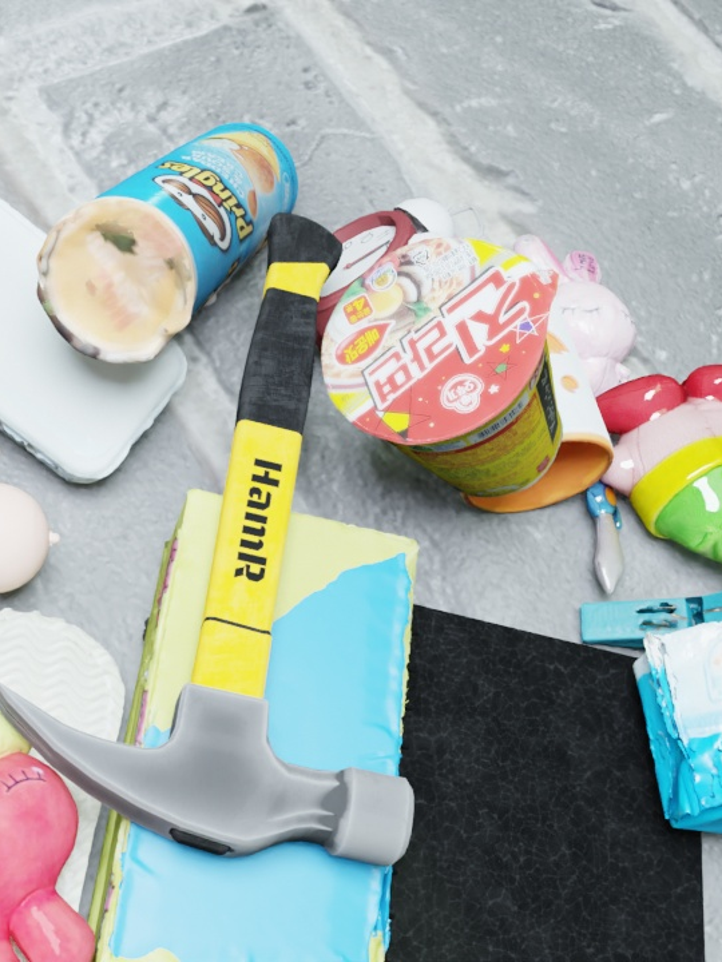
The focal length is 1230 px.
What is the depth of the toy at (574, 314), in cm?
73.4
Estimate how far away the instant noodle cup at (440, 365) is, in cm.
57.3
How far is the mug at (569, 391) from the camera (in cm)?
67.1
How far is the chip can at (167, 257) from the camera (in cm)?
63.2
